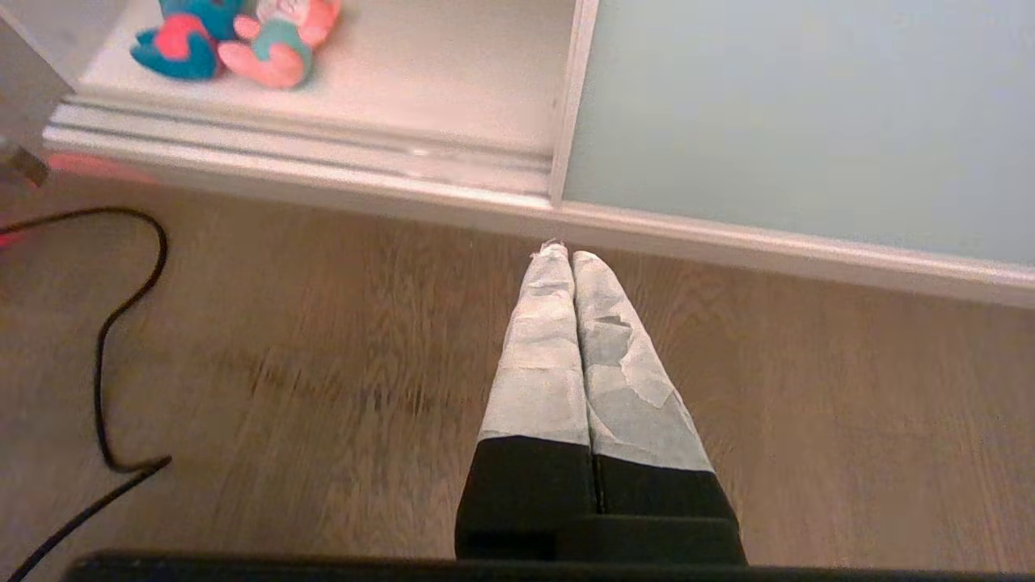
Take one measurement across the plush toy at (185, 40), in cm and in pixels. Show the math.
Physical size ≈ 14.0 cm
Edge pixels: (137, 40), (230, 40)
Size in pixels = 230 − 137 = 93 px
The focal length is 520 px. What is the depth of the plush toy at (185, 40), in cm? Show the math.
Distance from the camera = focal length × physical size / size in pixels = 520 × 14.0 / 93 = 78.3 cm
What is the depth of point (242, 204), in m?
0.818
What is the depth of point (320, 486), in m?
0.668
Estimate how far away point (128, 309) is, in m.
0.743
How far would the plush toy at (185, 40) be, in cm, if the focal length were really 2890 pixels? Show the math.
Distance from the camera = focal length × physical size / size in pixels = 2890 × 14.0 / 93 = 435.1 cm
